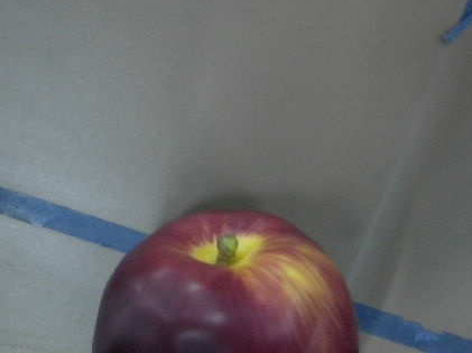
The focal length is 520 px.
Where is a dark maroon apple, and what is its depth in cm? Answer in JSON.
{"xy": [227, 341], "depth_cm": 13.3}
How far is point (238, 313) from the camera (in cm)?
13.5
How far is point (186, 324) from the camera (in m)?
0.136
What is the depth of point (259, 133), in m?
0.181
